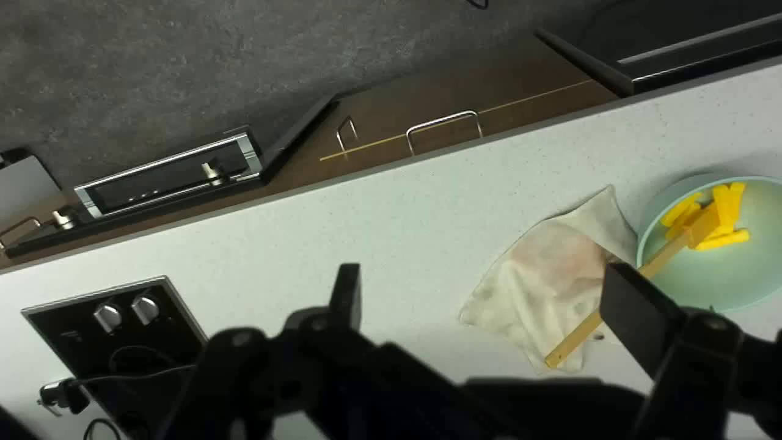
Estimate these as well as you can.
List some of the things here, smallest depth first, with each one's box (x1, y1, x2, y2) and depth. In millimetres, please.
- yellow food stick: [729, 182, 746, 221]; 504 mm
- yellow food stick: [712, 185, 737, 230]; 512 mm
- wooden spatula: [545, 203, 720, 369]; 513 mm
- yellow food stick: [665, 202, 701, 241]; 530 mm
- yellow food stick: [695, 229, 750, 251]; 531 mm
- yellow food stick: [660, 192, 703, 227]; 538 mm
- light green bowl: [637, 173, 782, 312]; 538 mm
- white cloth: [459, 186, 637, 372]; 612 mm
- black cooktop: [23, 277, 206, 440]; 765 mm
- brown cabinet drawer: [308, 36, 616, 157]; 799 mm

